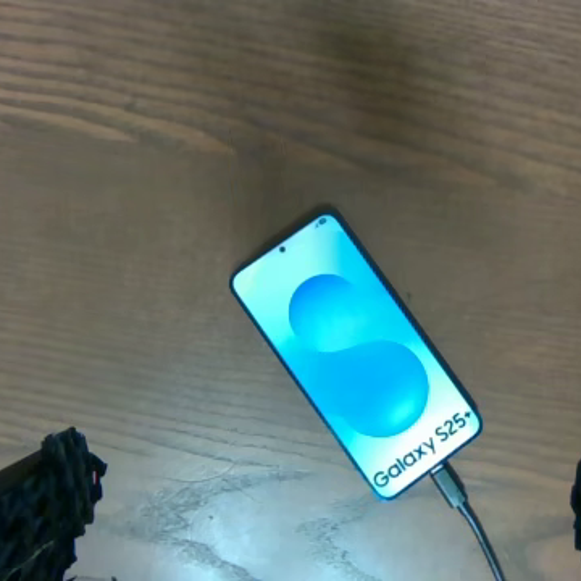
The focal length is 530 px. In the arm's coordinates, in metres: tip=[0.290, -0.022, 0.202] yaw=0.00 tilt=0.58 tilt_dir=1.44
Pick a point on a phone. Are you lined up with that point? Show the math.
Phone: pixel (318, 299)
Spot straight below the gripper: (302, 393)
Offset right in the picture: about 0.008 m
Offset up in the picture: about 0.054 m
Picture right, in the arm's axes = (cos(yaw), sin(yaw)) = (cos(0.00), sin(0.00)) = (1.000, 0.000)
Picture up, in the arm's axes = (-sin(yaw), cos(yaw)) = (0.000, 1.000)
Move = offset right * picture right + offset up * picture up = 0.008 * (1.000, 0.000) + 0.054 * (0.000, 1.000) = (0.008, 0.054) m
Target = tip + move = (0.290, -0.022) + (0.008, 0.054) = (0.298, 0.032) m
Distance to move = sqrt(0.008^2 + 0.054^2) = 0.055 m
Lined up (within 0.02 m)? 0.055 >= 0.02, so no
